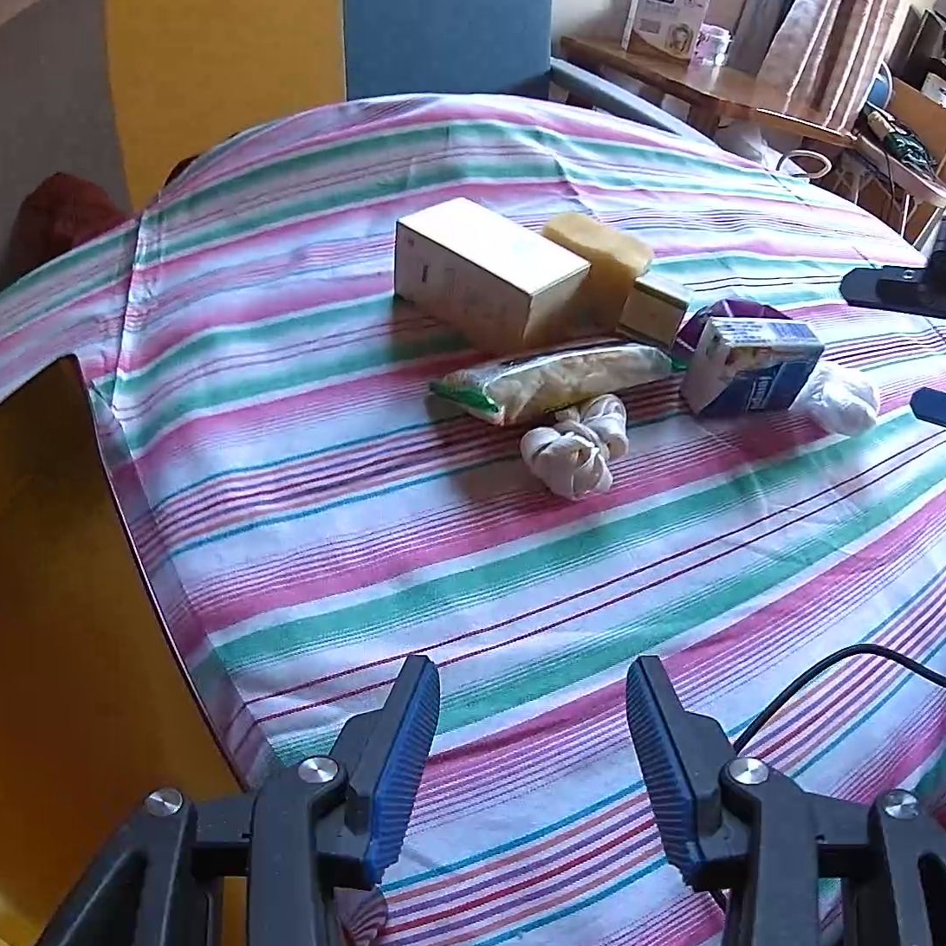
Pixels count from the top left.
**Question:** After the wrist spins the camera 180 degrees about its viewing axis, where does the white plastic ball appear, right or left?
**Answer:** left

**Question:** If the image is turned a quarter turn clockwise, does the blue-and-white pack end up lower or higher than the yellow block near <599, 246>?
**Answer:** lower

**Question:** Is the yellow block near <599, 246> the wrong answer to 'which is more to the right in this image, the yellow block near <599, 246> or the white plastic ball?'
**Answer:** yes

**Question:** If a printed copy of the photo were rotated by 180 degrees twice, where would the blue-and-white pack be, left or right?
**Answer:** right

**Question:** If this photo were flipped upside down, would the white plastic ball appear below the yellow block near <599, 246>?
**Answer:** no

